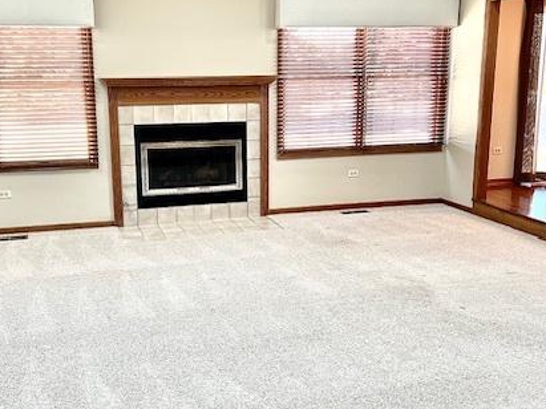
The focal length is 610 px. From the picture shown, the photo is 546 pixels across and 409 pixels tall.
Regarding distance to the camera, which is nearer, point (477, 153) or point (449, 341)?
point (449, 341)

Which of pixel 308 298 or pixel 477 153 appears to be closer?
pixel 308 298

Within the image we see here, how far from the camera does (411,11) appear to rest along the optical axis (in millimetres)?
6270

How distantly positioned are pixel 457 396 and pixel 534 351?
74cm

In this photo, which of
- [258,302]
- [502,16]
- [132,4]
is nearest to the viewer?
[258,302]

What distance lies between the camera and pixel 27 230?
5641 mm

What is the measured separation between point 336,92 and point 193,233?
2.12 meters

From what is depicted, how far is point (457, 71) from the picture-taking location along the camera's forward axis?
21.5ft

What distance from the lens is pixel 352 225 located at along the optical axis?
19.7 ft

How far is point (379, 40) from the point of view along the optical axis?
6.36 metres

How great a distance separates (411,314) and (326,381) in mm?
1053

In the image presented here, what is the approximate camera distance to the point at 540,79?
7331 mm

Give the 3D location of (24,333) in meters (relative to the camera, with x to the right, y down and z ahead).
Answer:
(-1.47, 0.76, 3.52)

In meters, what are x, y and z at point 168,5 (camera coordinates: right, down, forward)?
(-1.00, -1.89, 5.65)

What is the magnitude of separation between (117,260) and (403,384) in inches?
106

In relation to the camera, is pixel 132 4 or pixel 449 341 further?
pixel 132 4

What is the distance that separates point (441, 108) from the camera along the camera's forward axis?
266 inches

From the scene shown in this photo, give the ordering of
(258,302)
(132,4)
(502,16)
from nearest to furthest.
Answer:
(258,302), (132,4), (502,16)

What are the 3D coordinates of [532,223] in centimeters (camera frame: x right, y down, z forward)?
(235, 17, 569)

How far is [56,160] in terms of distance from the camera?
5.61m

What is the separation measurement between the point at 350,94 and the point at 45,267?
11.5 feet

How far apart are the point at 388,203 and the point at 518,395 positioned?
3963 mm

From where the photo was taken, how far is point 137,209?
590cm
